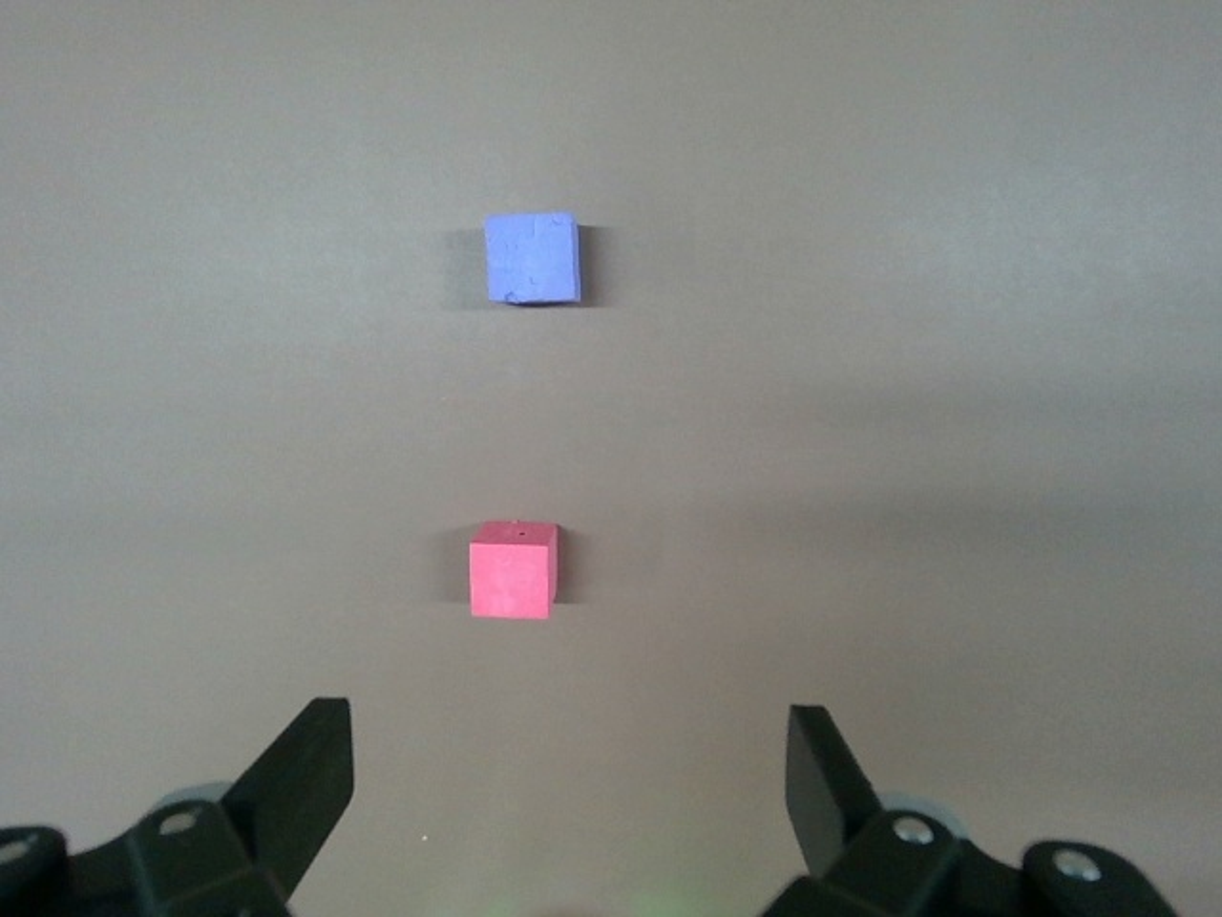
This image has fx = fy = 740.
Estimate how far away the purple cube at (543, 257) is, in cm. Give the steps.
Actual size ≈ 6.3 cm
Edges: (488, 260), (578, 256)
Size in the image = √((578 − 488)² + (260 − 256)²) = 90 px
Depth = focal length × actual size ÷ size in the image = 740 × 6.3 ÷ 90 = 51.8 cm
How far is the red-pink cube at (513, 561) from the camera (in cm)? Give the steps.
Actual size ≈ 7.6 cm
Edges: (513, 522), (513, 618)
Size in the image = 618 − 522 = 96 px
Depth = focal length × actual size ÷ size in the image = 740 × 7.6 ÷ 96 = 58.6 cm
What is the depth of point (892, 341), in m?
0.576
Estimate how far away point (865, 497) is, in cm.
60.0
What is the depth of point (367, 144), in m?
0.558
